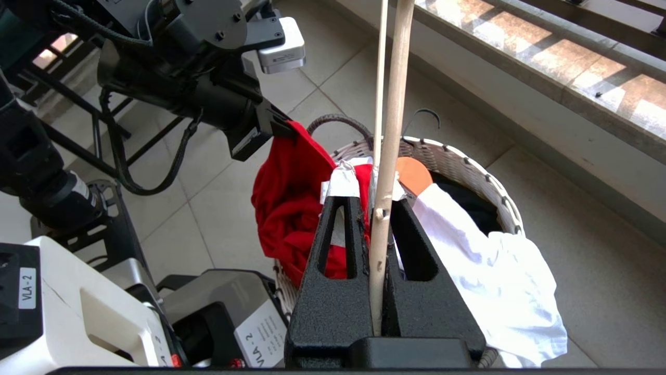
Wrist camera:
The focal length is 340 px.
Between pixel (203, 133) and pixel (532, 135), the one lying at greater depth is pixel (203, 133).
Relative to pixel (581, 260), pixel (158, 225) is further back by 21.3 in.
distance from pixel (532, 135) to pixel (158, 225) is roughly 46.9 in
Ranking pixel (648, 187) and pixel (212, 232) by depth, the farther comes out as pixel (212, 232).
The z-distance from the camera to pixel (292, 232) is 17.6 in.
